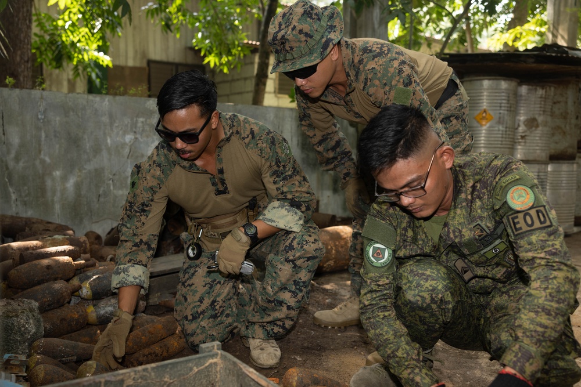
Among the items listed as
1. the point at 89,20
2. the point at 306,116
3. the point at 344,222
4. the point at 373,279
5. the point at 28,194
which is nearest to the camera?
the point at 373,279

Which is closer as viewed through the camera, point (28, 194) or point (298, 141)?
point (28, 194)

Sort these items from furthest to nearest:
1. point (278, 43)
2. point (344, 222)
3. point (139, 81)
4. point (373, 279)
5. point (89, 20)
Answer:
point (139, 81) → point (89, 20) → point (344, 222) → point (278, 43) → point (373, 279)

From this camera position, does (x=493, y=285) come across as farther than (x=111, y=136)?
No

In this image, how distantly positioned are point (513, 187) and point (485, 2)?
12.7 ft

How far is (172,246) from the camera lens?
4.11 m

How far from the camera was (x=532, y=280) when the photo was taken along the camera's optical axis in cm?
161

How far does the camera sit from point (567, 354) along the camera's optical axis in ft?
6.02

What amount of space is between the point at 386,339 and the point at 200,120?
4.65ft

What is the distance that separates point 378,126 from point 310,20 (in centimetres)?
111

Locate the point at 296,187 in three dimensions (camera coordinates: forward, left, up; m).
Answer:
(2.90, -0.03, 0.03)

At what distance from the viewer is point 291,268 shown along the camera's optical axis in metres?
2.82

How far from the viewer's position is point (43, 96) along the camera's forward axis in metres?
4.52

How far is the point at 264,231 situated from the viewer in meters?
2.80

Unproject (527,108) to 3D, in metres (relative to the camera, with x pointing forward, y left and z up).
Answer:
(5.77, -2.60, 0.93)

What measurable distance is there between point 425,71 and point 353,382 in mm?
1749

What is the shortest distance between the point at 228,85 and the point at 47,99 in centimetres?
879

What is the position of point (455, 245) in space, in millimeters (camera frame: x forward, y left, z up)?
(2051, -643, -204)

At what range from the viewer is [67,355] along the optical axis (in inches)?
97.2

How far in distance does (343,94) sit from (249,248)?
40.1 inches

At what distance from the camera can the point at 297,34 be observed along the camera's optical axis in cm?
266

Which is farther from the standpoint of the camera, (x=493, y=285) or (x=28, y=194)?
(x=28, y=194)

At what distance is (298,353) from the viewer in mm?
2898
